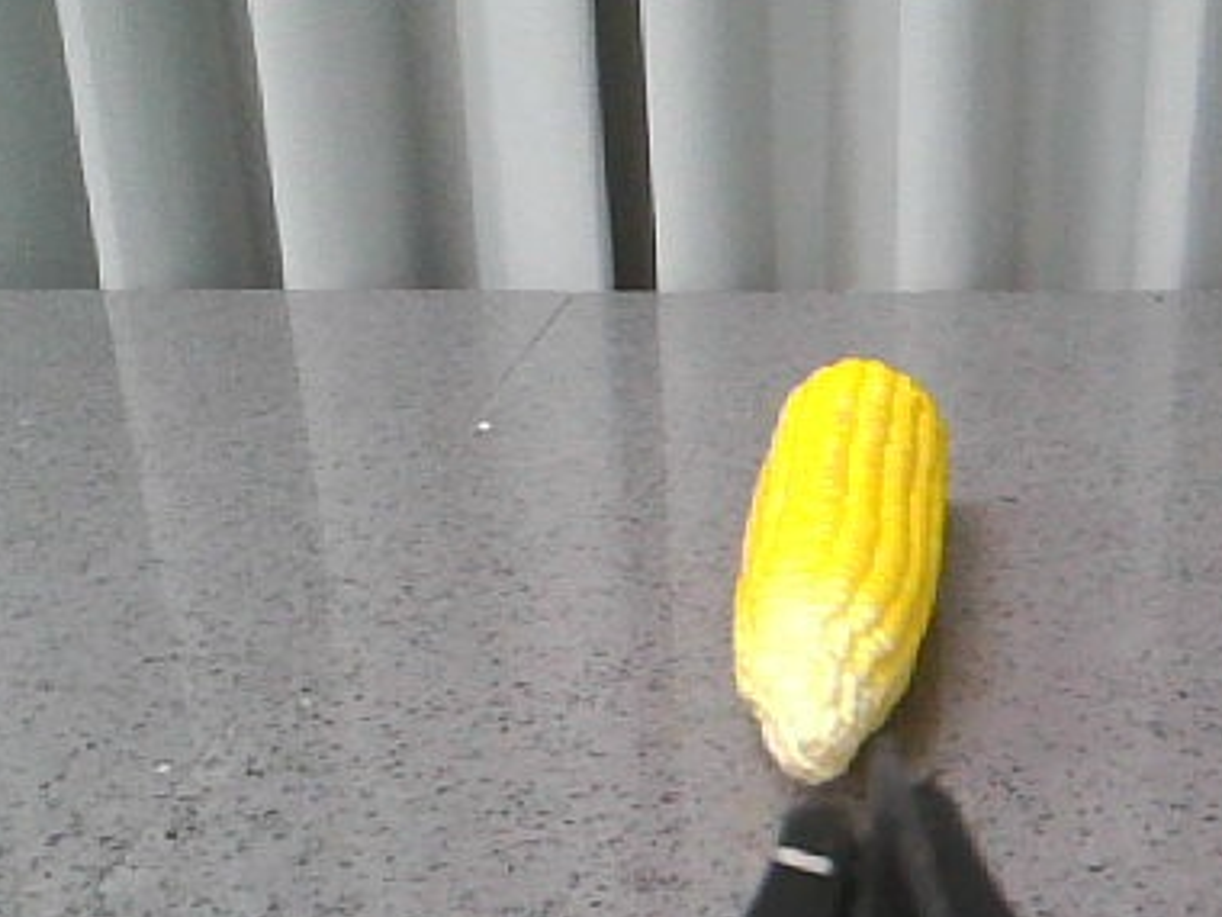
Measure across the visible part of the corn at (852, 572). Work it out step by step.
Actual size ≈ 4.6 cm
Edges: (740, 555), (940, 587)
Apparent size = √((940 - 740)² + (587 - 555)²) = 203 px
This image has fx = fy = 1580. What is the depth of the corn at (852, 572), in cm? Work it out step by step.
Distance = focal length · actual size / apparent size = 1580 · 4.6 / 203 = 35.8 cm
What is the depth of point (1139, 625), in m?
0.402
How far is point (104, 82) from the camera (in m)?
0.718
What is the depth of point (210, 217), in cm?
76.2
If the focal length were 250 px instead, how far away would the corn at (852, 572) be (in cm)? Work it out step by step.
Distance = focal length · actual size / apparent size = 250 · 4.6 / 203 = 5.7 cm
